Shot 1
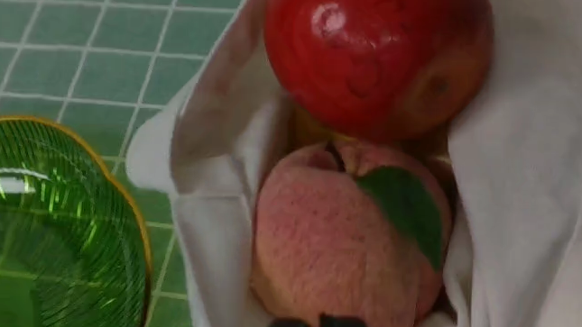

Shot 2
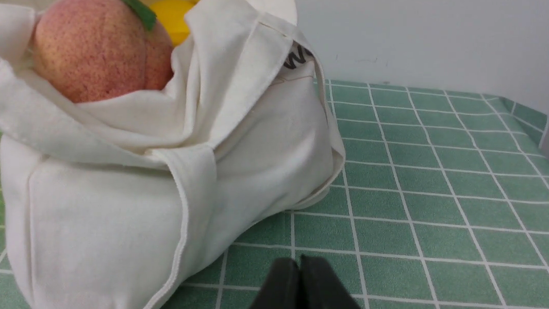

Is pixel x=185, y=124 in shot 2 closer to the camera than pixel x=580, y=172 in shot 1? Yep.
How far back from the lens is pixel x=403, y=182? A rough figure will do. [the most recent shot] 44 cm.
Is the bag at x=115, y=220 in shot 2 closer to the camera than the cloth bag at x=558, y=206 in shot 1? Yep.
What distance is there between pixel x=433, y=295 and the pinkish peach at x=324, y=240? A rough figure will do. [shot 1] 5 cm.
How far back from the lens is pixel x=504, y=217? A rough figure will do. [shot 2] 42 cm.
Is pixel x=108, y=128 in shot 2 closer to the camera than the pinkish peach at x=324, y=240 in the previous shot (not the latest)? Yep.
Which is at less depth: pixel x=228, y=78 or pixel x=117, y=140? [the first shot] Pixel x=228, y=78.
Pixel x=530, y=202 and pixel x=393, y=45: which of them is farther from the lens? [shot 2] Pixel x=393, y=45.
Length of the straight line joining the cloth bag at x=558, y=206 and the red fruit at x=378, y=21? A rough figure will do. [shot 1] 10 cm.
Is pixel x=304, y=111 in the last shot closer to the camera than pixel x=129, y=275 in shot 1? Yep.
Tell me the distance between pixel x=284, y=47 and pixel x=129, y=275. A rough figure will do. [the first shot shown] 20 cm.
